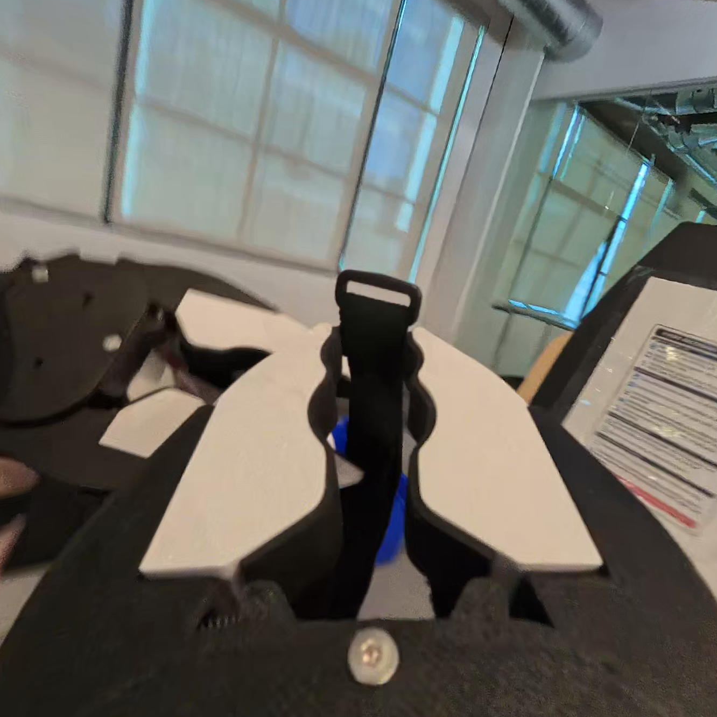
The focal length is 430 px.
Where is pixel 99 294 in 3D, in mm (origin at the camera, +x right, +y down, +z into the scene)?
(-99, -25, 173)

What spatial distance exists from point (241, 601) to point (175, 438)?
0.127 feet

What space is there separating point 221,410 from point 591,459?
0.075 metres

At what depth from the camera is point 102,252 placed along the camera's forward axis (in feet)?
8.322

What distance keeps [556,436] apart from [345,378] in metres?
0.082

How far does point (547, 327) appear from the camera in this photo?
187.61 inches

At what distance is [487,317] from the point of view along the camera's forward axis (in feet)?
12.692

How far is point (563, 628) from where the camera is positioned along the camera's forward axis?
5.5cm

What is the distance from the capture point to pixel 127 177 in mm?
2512

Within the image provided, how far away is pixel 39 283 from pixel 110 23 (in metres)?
2.890

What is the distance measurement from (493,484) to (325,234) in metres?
3.313

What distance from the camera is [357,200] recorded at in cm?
327.2

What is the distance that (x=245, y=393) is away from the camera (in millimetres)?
100

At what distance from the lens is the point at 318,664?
0.050m

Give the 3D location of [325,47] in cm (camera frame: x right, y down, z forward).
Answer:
(-19.3, -199.8, 277.4)

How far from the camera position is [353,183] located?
320.4 centimetres

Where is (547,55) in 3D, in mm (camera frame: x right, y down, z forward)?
(1415, -2244, 3108)
